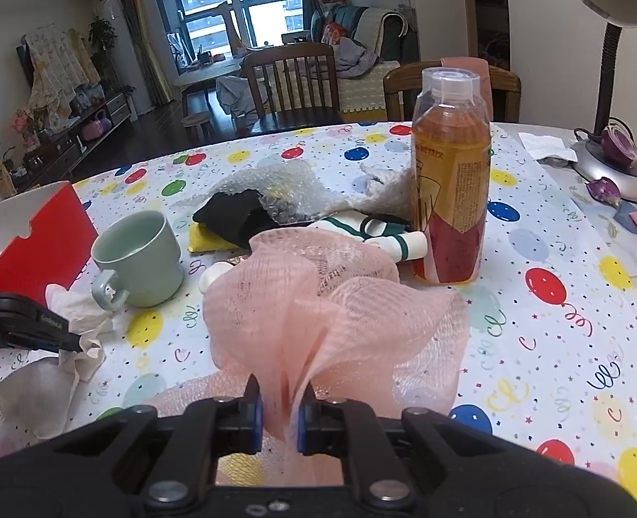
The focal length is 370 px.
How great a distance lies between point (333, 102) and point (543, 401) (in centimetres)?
177.5

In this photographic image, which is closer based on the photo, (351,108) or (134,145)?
(351,108)

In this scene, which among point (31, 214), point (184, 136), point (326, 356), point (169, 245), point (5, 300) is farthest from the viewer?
point (184, 136)

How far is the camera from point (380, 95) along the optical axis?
185.4cm

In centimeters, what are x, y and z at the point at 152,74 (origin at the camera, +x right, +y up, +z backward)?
(-207.3, 246.0, -412.4)

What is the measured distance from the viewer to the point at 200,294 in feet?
1.19

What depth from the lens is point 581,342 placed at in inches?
10.23

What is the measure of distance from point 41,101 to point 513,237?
3786 millimetres

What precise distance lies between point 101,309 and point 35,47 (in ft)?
12.54

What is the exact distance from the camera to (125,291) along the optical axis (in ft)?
1.06

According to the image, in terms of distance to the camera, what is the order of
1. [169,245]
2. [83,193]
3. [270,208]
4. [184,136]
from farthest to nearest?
[184,136] > [83,193] > [270,208] > [169,245]

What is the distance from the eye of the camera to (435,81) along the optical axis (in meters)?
0.24

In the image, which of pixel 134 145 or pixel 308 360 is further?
pixel 134 145

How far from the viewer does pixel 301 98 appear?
178.2 cm

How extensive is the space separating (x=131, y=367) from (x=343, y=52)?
75.33 inches

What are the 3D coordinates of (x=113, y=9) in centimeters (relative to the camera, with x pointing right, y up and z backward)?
(-238.3, 319.0, -337.3)

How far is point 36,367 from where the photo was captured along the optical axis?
0.877ft

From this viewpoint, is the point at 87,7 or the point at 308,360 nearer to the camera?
the point at 308,360

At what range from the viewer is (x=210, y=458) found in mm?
63

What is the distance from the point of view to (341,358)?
0.12 meters

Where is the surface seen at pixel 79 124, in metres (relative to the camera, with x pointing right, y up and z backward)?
(-2.332, 1.423, -3.043)

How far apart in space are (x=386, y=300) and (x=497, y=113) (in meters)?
1.15

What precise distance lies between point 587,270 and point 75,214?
62.2 cm
